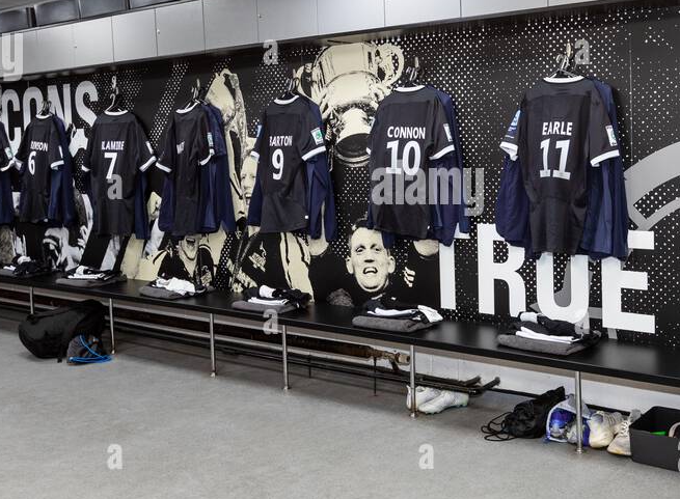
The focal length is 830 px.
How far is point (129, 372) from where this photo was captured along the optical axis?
564cm

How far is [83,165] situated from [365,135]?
2.85m

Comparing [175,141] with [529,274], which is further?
[175,141]

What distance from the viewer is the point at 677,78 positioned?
3.79 metres

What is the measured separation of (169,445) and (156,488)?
546 mm

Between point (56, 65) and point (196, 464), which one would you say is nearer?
point (196, 464)

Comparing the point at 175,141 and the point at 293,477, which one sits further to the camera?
the point at 175,141

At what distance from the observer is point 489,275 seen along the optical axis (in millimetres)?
4592

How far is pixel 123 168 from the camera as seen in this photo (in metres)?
6.42

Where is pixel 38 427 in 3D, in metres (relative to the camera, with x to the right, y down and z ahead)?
(-1.56, 0.93, 4.57)

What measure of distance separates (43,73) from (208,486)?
4.32 metres

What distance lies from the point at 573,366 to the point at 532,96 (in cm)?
139

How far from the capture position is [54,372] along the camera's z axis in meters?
5.70

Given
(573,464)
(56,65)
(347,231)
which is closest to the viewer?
(573,464)

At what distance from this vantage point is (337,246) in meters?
5.37

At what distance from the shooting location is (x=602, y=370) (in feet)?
11.9

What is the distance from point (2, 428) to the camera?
15.0 ft

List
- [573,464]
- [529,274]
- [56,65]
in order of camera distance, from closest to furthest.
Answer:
[573,464], [529,274], [56,65]

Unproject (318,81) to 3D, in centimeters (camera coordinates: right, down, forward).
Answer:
(-13, -108, 537)

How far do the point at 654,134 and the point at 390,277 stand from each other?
1857mm

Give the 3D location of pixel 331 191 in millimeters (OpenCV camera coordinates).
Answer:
(-44, -369, 5311)

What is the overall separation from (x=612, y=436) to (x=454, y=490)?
85 cm

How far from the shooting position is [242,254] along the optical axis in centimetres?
596
